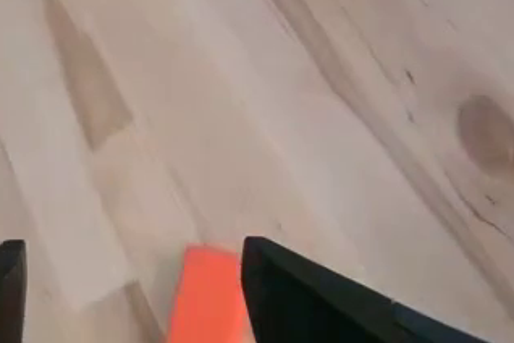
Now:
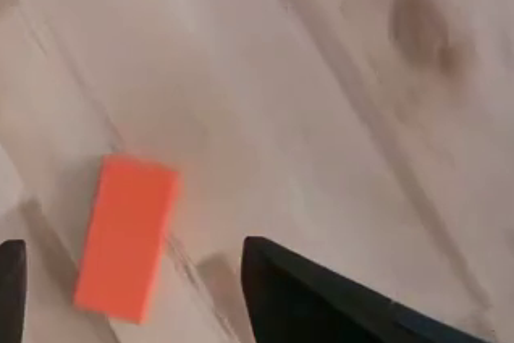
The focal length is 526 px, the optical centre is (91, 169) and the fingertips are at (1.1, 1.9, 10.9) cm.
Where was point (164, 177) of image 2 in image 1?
[237, 263]
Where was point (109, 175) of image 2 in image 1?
[191, 261]
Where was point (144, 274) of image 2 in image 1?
out of view
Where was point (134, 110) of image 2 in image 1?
[220, 207]
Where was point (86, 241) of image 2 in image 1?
[172, 320]
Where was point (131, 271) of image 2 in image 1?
out of view
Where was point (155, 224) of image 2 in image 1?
[231, 306]
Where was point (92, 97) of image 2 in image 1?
[187, 196]
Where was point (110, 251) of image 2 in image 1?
[191, 328]
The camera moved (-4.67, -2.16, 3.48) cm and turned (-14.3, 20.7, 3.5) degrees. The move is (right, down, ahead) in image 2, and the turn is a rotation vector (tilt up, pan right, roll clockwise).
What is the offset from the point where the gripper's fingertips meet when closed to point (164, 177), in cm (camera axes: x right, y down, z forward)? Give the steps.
In image 1: (237, 263)
Lens distortion: small
Corrected for the turn = (237, 263) rotated by (14.3, -20.7, -3.5) degrees = (43, 125)
Shift in x = 43 - 164 = -121 px
Pixels from centre = 43 - 91 = -48 px
Depth = (focal length × move right - pixels from centre × move ahead) / shift = (526 × (-4.67) - (-48) × 3.48) / (-121) = (-2456.42 - (-167.04)) / (-121) = -2289.38 / (-121) = 18.9 cm
Right of the camera = (x - centre x) × depth / focal length = (164 - 91) × 18.9 / 526 = 2.6 cm
Down from the camera = (y - centre y) × depth / focal length = (177 - 169) × 18.9 / 526 = 0.3 cm
Offset = (right, down, depth) - fingertips = (2.6, 0.3, 18.9) - (1.1, 1.9, 10.9) = (1.5, -1.6, 8.0) cm
Would closing now pinch that exact spot? no
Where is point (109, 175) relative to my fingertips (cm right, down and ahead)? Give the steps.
In image 1: (191, 261)
Lens distortion: small
Corrected for the turn = (191, 261) rotated by (14.3, -20.7, -3.5) degrees = (-1, 127)
Shift in x = -1 - 109 = -110 px
Pixels from centre = -1 - 91 = -92 px
Depth = (focal length × move right - pixels from centre × move ahead) / shift = (526 × (-4.67) - (-92) × 3.48) / (-110) = (-2456.42 - (-320.16)) / (-110) = -2136.26 / (-110) = 19.4 cm
Right of the camera = (x - centre x) × depth / focal length = (109 - 91) × 19.4 / 526 = 0.7 cm
Down from the camera = (y - centre y) × depth / focal length = (175 - 169) × 19.4 / 526 = 0.2 cm
Offset = (right, down, depth) - fingertips = (0.7, 0.2, 19.4) - (1.1, 1.9, 10.9) = (-0.4, -1.7, 8.5) cm
Would closing now pinch that exact spot? no
